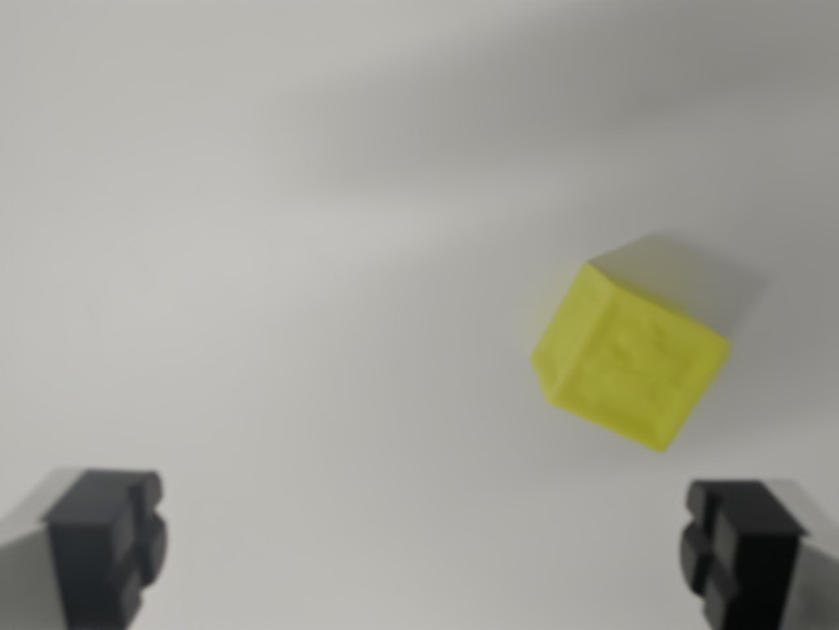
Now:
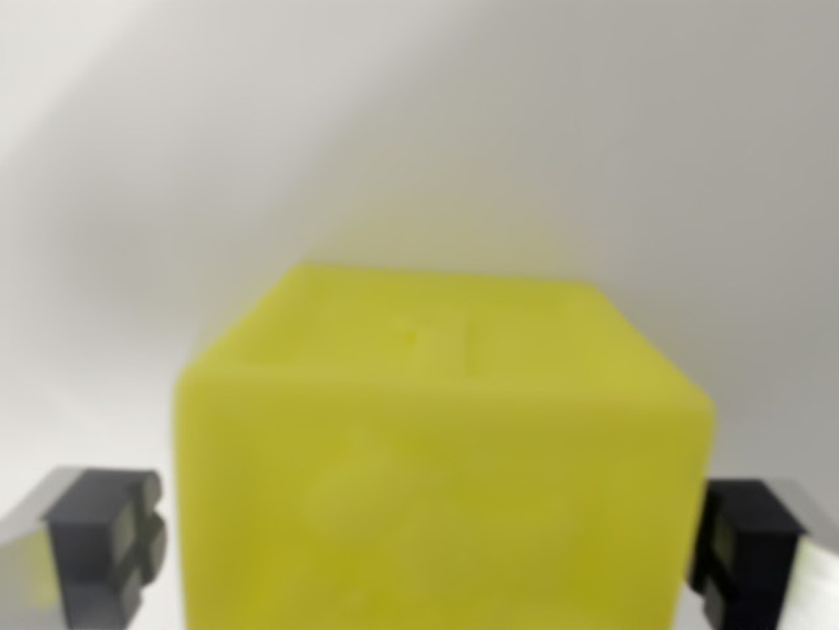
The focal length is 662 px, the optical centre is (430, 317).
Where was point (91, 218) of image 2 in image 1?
[525, 217]
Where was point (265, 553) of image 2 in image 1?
[604, 340]
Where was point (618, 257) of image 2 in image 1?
[697, 304]
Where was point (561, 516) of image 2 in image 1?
[682, 360]
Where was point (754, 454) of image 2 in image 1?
[711, 395]
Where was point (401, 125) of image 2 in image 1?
[647, 230]
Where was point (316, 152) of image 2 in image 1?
[614, 227]
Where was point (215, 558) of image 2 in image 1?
[592, 336]
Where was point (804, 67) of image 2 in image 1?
[782, 266]
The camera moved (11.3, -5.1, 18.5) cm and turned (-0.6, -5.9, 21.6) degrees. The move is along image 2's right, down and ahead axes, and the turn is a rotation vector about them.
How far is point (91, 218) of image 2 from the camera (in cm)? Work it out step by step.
Same point in image 1: (525, 217)
Lens distortion: small
Without the rotation = (525, 217) rotated by (0.6, 5.9, -21.6) degrees = (548, 167)
Parallax in x = 548 - 91 = 457 px
Pixels from centre = 548 - 430 = 118 px
Depth = (focal length * move right - pixels from centre * move ahead) / parallax = (662 * 11.3 - 118 * 18.5) / 457 = (7480.6 - 2183) / 457 = 5297.6 / 457 = 11.6 cm
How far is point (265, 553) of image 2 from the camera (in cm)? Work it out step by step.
Same point in image 1: (604, 340)
Lens distortion: small
Without the rotation = (604, 340) rotated by (0.6, 5.9, -21.6) degrees = (672, 253)
Parallax in x = 672 - 265 = 407 px
Pixels from centre = 672 - 430 = 242 px
Depth = (focal length * move right - pixels from centre * move ahead) / parallax = (662 * 11.3 - 242 * 18.5) / 407 = (7480.6 - 4477) / 407 = 3003.6 / 407 = 7.4 cm
